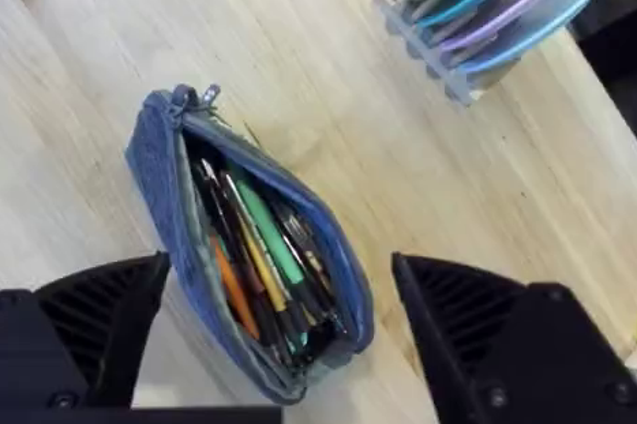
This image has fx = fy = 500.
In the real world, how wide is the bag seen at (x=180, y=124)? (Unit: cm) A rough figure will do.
That'd be about 10 cm.

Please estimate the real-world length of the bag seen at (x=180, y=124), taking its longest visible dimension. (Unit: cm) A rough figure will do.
I'd say 23 cm.

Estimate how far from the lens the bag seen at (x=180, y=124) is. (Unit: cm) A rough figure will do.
Approximately 30 cm.

